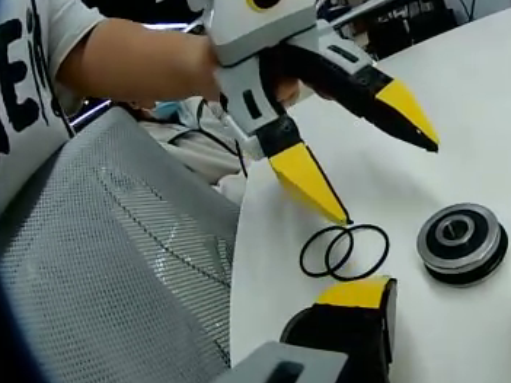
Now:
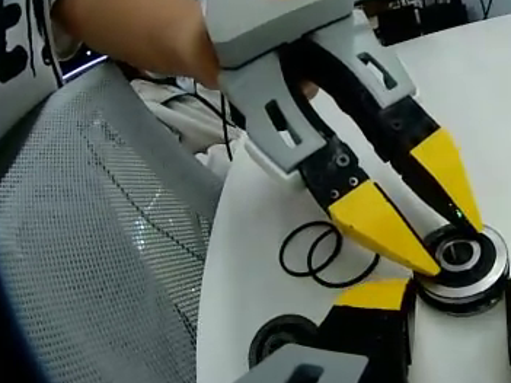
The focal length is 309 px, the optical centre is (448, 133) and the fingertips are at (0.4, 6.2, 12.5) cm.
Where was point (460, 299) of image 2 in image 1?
[459, 269]
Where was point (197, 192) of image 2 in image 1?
[215, 221]
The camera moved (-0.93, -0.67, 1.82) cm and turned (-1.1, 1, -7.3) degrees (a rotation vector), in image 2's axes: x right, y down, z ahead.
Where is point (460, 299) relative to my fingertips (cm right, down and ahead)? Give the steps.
In image 1: (459, 269)
Lens distortion: too large to triangulate
Depth ≈ 10.8 cm
Right of the camera ≈ 0.5 cm
Down from the camera ≈ 6.5 cm
Offset = (right, down, depth) − fingertips = (0.5, 6.5, 10.8) − (0.4, 6.2, 12.5) = (0.1, 0.3, -1.7) cm
Between the fingers? yes
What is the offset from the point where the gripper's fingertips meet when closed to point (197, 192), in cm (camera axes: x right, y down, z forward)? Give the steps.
In image 1: (215, 221)
Lens distortion: too large to triangulate
Depth ≈ 21.7 cm
Right of the camera ≈ -24.0 cm
Down from the camera ≈ 5.6 cm
Offset = (right, down, depth) − fingertips = (-24.0, 5.6, 21.7) − (0.4, 6.2, 12.5) = (-24.4, -0.6, 9.2) cm
Between the fingers? no
